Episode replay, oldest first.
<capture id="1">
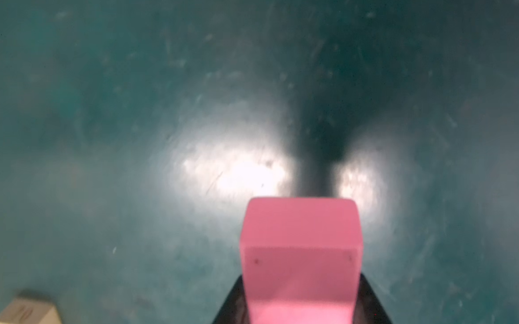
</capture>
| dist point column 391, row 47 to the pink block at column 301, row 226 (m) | 0.062 |
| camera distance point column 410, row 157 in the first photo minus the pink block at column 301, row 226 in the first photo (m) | 0.033 |
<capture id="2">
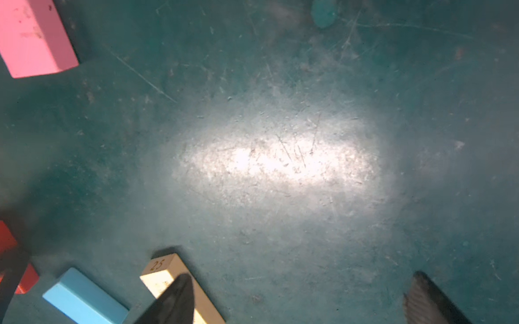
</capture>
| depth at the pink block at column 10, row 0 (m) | 0.146 |
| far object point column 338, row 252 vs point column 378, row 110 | point column 338, row 252 |
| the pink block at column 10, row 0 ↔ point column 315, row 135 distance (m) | 0.160 |
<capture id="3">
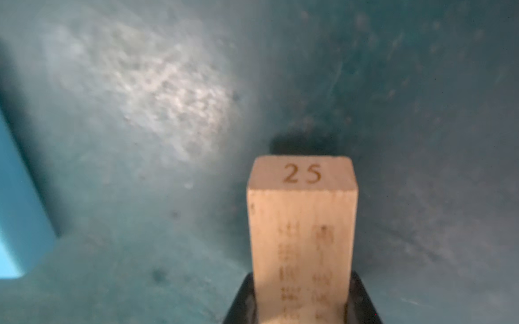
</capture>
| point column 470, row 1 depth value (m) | 0.060 |
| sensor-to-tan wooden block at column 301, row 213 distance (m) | 0.070 |
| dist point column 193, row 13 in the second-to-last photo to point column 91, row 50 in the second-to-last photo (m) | 0.063 |
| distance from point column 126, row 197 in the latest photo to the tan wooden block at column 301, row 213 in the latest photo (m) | 0.058 |
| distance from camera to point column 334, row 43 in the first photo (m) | 0.095 |
